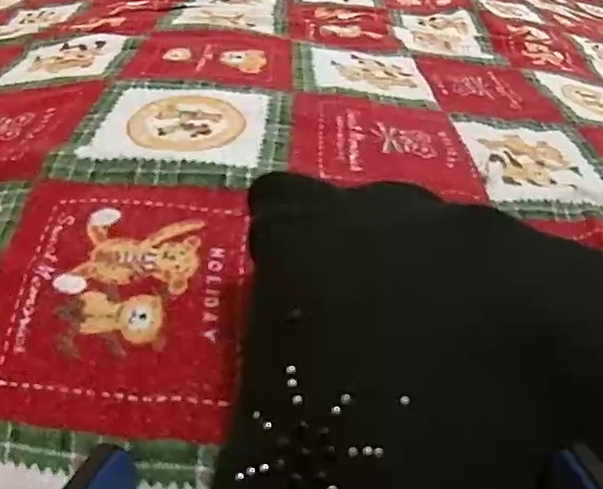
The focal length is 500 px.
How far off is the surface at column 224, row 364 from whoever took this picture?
The surface at column 224, row 364 sits 12.8 centimetres from the camera.
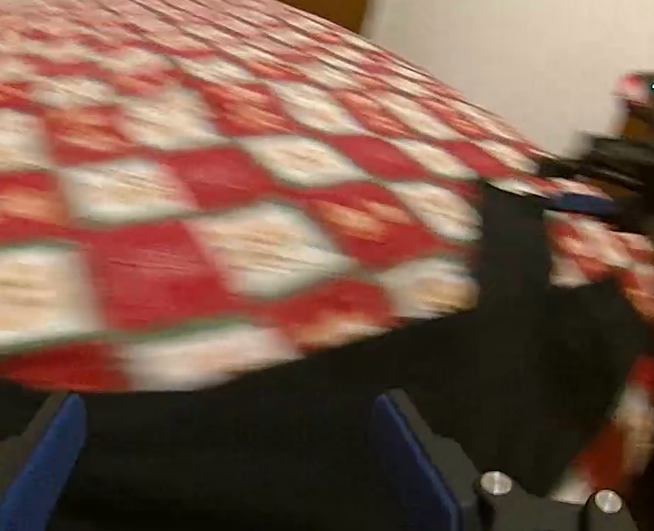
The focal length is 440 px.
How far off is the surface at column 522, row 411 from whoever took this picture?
The surface at column 522, row 411 sits 24.5 centimetres from the camera.
